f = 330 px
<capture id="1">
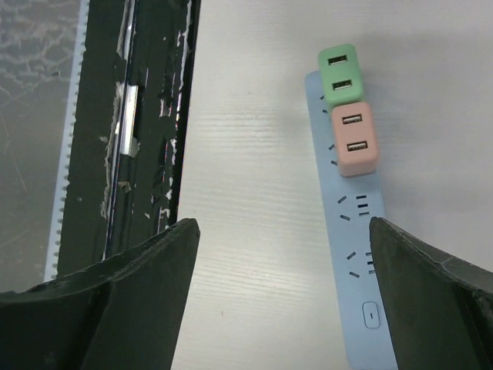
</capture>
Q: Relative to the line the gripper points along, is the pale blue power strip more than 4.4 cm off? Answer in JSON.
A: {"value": true}
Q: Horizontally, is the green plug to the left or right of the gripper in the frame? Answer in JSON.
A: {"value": "right"}
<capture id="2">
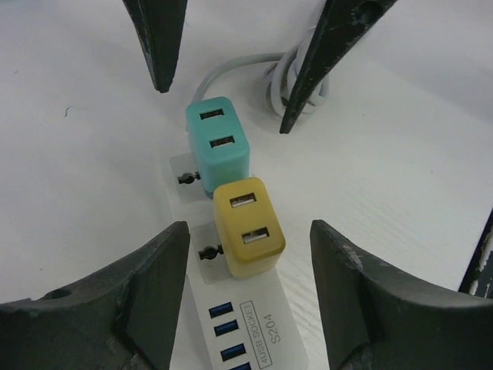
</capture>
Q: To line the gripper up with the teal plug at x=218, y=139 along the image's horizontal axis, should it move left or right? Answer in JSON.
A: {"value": "left"}
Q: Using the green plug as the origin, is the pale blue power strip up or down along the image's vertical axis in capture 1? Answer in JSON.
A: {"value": "down"}
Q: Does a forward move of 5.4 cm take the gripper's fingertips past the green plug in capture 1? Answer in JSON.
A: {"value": false}
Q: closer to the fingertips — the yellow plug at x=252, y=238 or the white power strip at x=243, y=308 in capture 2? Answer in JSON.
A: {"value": "yellow plug"}
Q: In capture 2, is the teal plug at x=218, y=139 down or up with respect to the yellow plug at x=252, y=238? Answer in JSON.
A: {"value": "up"}
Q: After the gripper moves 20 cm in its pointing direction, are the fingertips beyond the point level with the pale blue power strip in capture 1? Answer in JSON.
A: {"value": true}
